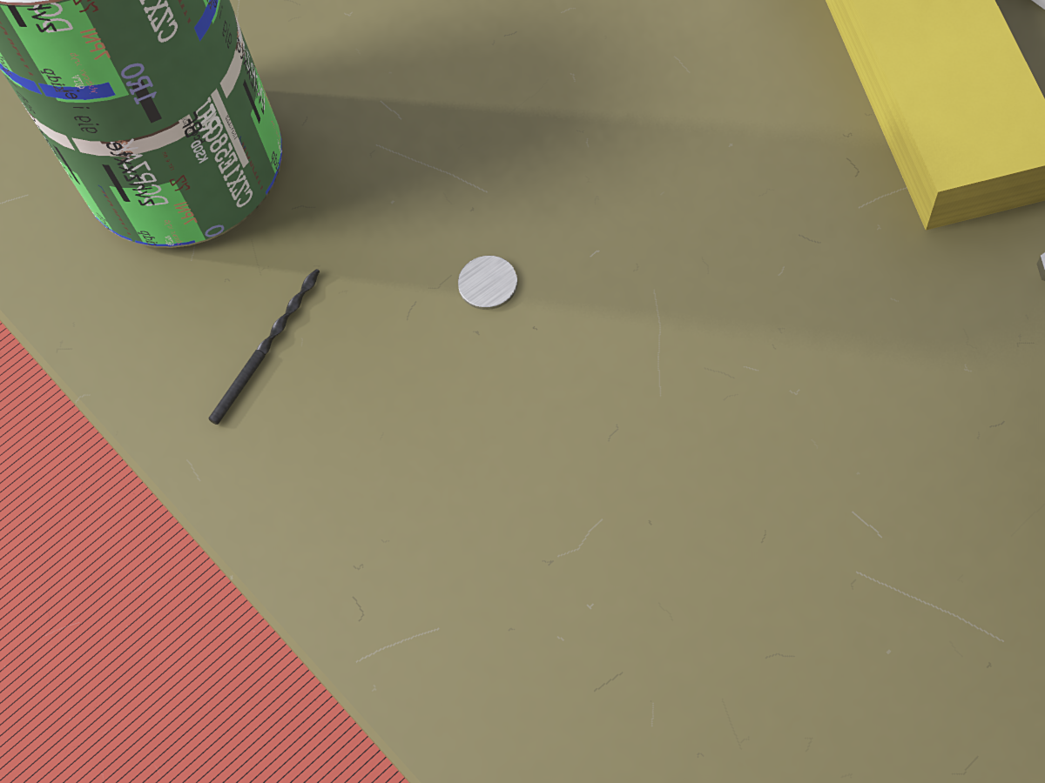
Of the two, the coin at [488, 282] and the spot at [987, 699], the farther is the coin at [488, 282].
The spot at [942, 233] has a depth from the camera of 436 mm.
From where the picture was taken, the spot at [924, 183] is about 427 mm away.
